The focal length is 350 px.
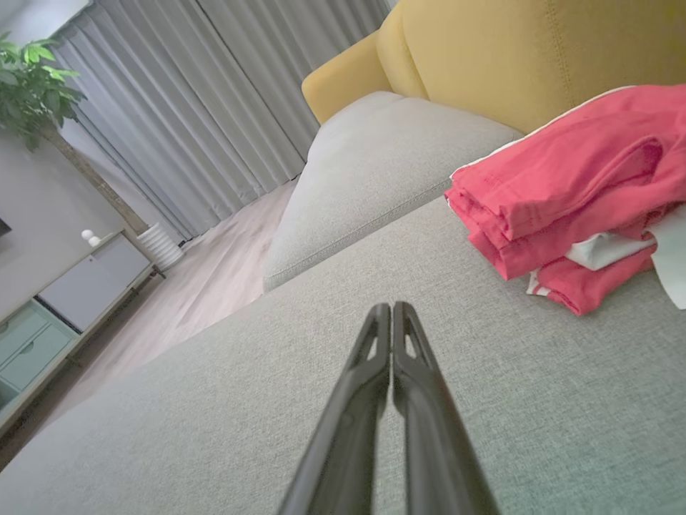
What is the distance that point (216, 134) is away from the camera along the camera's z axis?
3.595 m

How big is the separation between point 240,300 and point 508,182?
62.11 inches

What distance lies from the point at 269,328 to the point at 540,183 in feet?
0.893

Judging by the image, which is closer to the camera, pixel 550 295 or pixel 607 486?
pixel 607 486

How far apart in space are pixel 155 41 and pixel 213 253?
1964mm

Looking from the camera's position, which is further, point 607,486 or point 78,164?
point 78,164

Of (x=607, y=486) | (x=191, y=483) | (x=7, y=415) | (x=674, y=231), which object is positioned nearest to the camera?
(x=607, y=486)

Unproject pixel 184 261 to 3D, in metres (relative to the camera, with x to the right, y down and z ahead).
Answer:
(-1.348, 0.042, 3.202)

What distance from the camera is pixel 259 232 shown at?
2596mm

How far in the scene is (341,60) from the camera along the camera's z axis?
255.0cm

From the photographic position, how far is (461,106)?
0.964m

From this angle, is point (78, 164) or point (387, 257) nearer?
point (387, 257)

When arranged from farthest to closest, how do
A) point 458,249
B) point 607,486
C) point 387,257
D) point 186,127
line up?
1. point 186,127
2. point 387,257
3. point 458,249
4. point 607,486

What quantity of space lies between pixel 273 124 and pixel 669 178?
367.0 centimetres

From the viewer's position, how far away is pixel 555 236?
0.604 ft

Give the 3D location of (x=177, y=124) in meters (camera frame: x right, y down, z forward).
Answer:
(-1.520, -1.223, 3.560)

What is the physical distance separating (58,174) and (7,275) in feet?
3.506

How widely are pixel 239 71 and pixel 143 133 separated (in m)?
1.094

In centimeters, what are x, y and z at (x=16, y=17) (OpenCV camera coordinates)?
(-262.5, -193.2, 312.1)

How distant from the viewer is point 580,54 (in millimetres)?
448

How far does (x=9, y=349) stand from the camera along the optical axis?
1.845m

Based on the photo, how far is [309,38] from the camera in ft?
10.590

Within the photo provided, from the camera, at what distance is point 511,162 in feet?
0.689
